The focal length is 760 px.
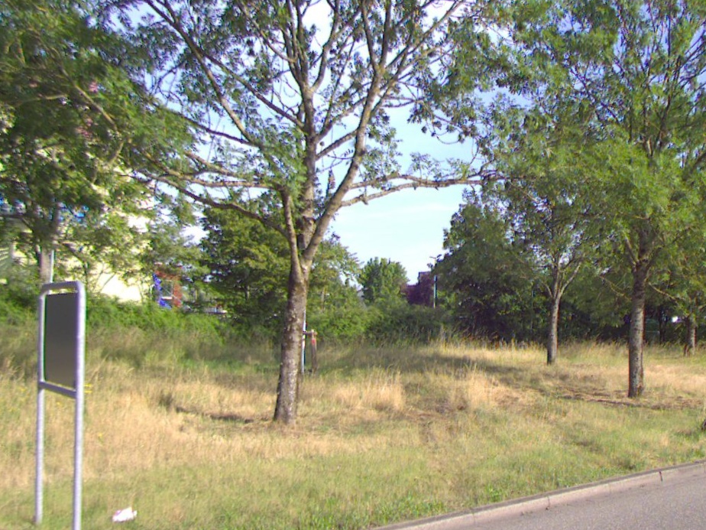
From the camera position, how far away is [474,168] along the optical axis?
38.4 ft

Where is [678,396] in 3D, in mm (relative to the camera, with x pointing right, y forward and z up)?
(7430, 16616, -2862)

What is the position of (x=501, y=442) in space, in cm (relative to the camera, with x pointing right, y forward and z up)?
(199, 989, -228)

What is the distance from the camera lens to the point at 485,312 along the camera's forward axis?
130 ft

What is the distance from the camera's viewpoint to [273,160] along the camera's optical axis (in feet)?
33.1

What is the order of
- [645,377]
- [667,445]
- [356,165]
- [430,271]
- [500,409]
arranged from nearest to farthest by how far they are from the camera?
[667,445]
[356,165]
[500,409]
[645,377]
[430,271]

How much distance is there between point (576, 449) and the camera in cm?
919

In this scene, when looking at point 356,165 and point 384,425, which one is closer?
point 384,425

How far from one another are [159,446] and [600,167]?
6.84 meters

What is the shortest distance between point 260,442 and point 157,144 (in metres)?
3.58

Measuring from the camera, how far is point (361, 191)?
11.9 metres

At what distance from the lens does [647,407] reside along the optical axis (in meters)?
14.5

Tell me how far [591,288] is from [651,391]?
1455cm

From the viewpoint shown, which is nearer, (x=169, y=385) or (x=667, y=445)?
(x=667, y=445)

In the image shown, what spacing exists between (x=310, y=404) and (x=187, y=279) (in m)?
21.7

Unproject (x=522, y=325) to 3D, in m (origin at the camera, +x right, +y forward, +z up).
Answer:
(9.16, 40.23, -3.10)

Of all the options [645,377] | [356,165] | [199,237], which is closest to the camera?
[356,165]

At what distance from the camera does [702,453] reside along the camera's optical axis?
887 centimetres

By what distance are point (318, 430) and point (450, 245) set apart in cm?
2869

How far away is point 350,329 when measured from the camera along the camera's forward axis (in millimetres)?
33970

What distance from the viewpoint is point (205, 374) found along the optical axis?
16413 millimetres

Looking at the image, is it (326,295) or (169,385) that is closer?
(169,385)

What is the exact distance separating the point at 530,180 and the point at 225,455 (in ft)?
21.4
